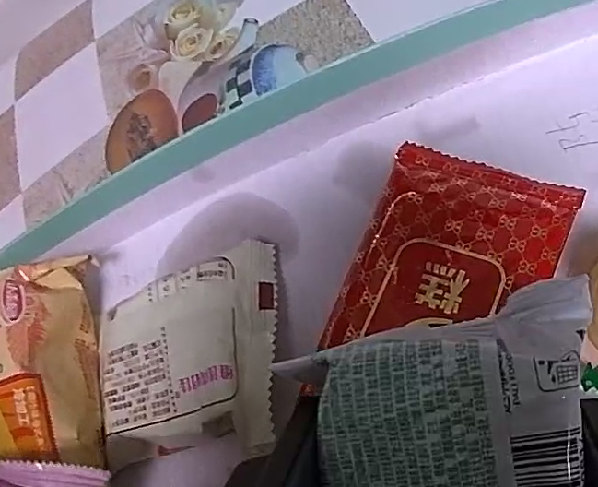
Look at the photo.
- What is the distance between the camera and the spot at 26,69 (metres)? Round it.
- approx. 0.31 m
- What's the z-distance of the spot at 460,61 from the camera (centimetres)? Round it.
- approx. 18 cm
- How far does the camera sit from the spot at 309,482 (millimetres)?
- approx. 97 mm
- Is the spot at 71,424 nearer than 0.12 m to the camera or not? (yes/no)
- no
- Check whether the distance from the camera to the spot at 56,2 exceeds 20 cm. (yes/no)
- yes
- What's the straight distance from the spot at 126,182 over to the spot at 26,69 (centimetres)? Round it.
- approx. 18 cm
